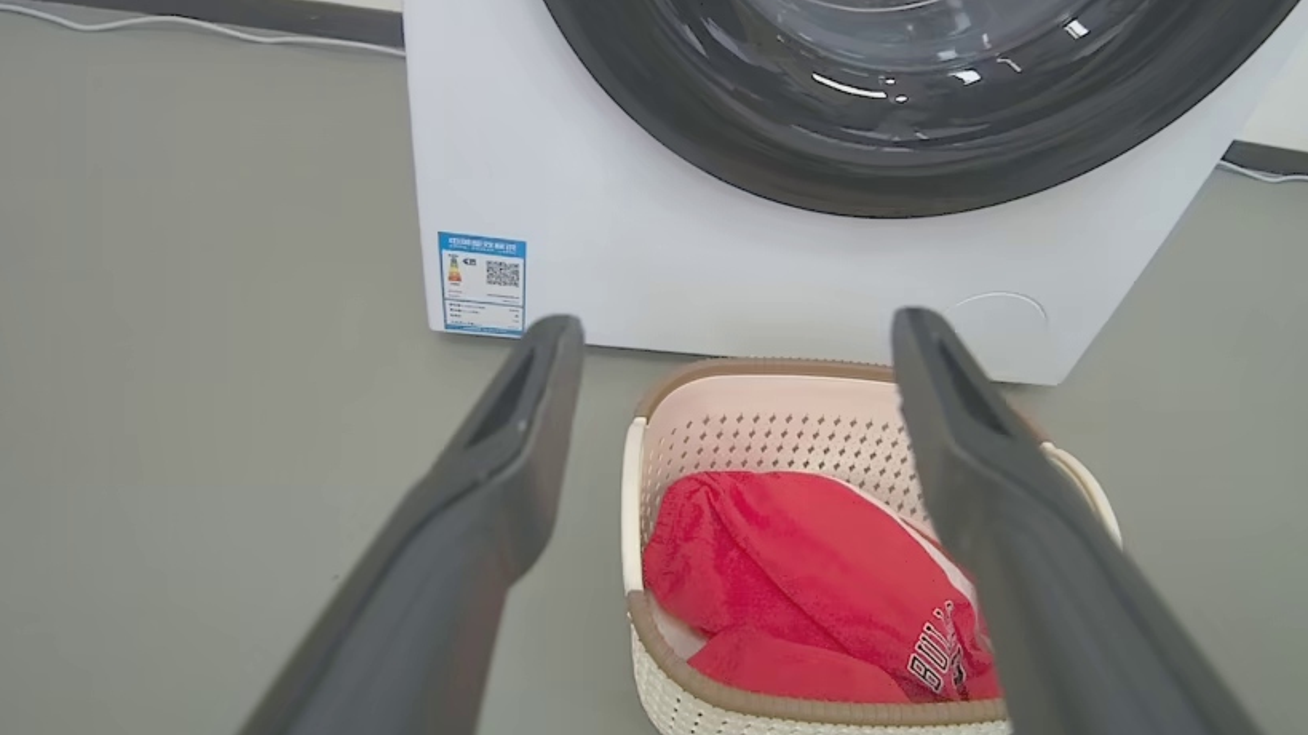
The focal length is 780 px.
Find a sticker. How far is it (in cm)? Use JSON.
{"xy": [476, 261], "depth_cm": 65.1}
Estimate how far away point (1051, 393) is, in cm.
83.4
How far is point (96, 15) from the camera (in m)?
1.055
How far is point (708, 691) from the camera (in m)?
0.393
